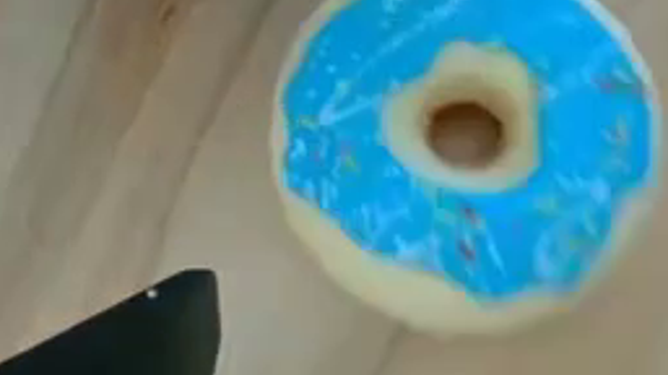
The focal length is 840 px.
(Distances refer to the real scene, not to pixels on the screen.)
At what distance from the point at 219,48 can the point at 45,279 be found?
0.219 ft

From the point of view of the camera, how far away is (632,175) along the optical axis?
16.4 centimetres

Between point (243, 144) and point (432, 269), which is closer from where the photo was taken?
point (432, 269)

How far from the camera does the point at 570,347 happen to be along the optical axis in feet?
0.61

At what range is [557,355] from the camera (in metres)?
0.18

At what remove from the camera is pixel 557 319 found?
0.614 ft

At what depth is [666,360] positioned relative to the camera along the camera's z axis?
18.3 centimetres

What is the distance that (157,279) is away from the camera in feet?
0.64

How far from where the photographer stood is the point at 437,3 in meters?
0.17

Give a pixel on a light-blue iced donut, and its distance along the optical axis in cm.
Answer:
(466, 170), 16.8 cm

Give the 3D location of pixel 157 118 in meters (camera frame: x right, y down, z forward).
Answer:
(-0.041, -0.016, 0.204)

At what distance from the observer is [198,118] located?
7.99 inches

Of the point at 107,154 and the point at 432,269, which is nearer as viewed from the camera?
the point at 432,269

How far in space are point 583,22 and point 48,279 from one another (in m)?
0.13

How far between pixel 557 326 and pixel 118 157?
4.27 inches

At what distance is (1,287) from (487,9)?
0.12 meters

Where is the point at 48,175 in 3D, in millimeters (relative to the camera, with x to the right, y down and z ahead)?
(-66, -3, 202)
